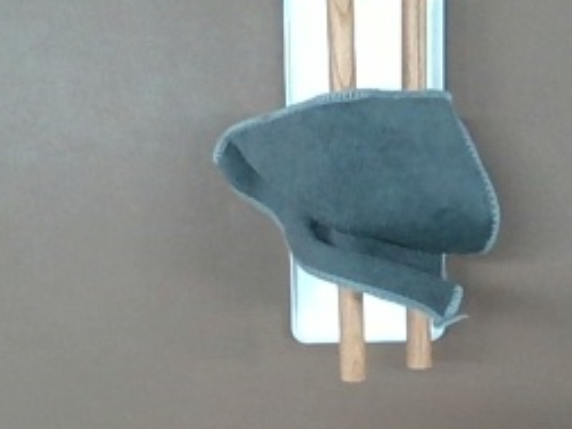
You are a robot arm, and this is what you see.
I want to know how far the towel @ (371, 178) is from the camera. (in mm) 472 millimetres
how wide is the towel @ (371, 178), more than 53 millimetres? Yes
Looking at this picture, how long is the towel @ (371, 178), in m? 0.171 metres
